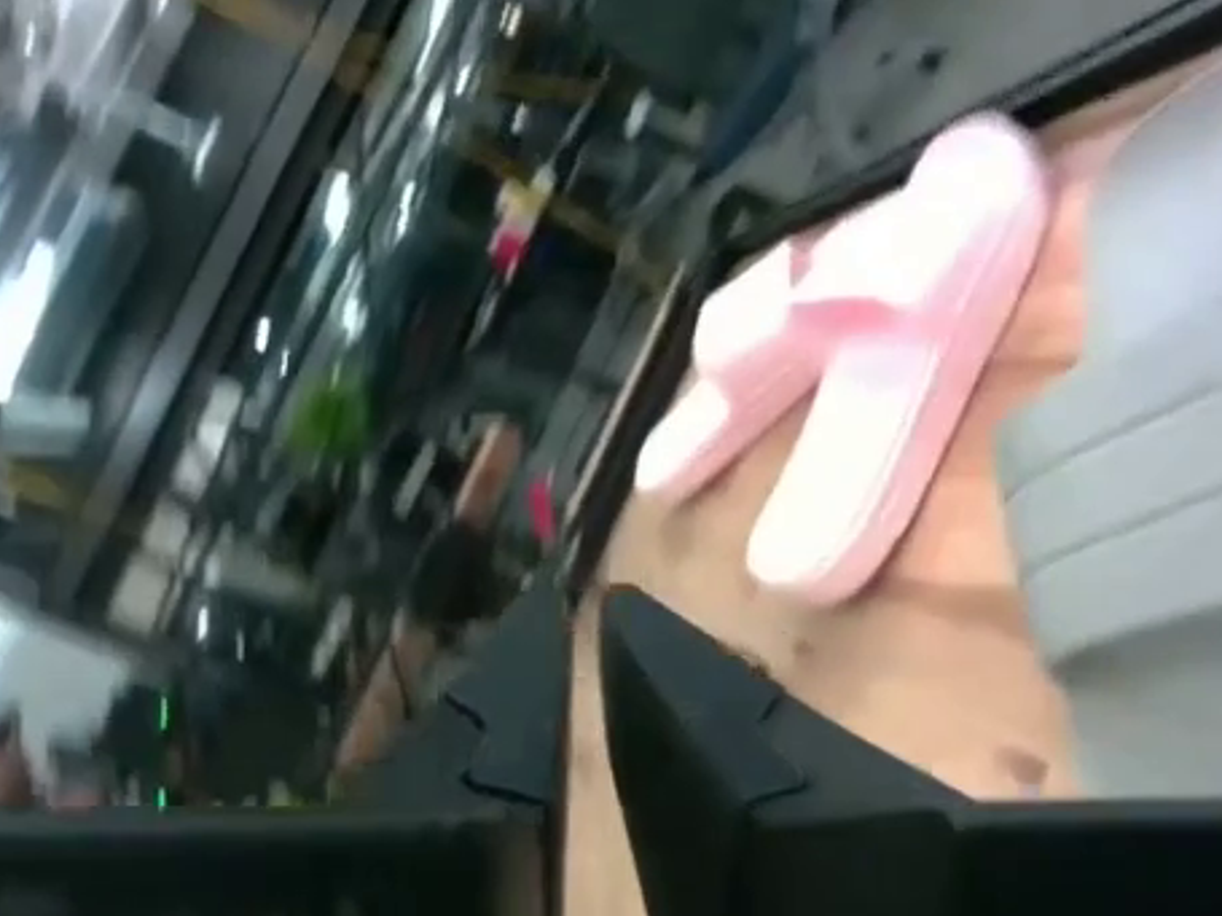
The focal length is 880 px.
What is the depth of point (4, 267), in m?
3.877
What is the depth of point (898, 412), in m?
0.379
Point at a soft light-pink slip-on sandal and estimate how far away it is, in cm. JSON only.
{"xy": [903, 369], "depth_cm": 38.9}
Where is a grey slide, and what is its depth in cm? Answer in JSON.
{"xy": [1188, 463], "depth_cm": 19.5}
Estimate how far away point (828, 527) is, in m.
0.380
